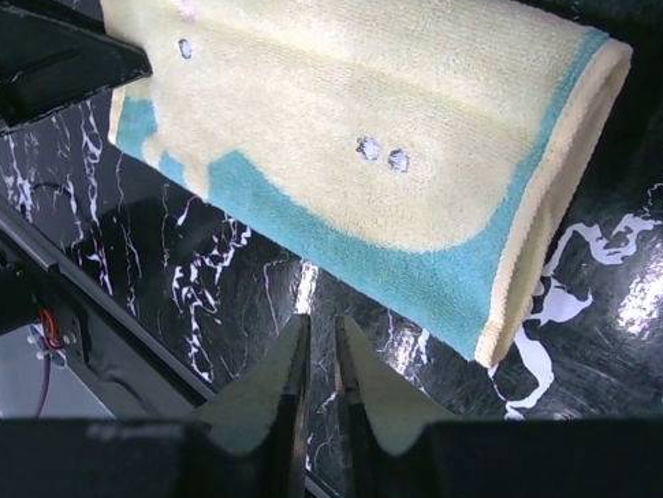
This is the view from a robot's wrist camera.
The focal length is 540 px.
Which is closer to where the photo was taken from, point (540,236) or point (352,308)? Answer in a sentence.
Of point (540,236) and point (352,308), the one in front from the camera's view is point (540,236).

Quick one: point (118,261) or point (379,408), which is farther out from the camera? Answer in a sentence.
Between point (118,261) and point (379,408), the one that lies farther from the camera is point (118,261).

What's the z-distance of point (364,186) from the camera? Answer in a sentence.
From the lens, point (364,186) is about 21.4 cm away.

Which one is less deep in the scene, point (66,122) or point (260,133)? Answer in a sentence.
Between point (66,122) and point (260,133), the one that comes first in depth is point (260,133).

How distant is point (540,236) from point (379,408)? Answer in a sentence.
A string stretched from point (379,408) to point (540,236) would measure 11.0 cm.

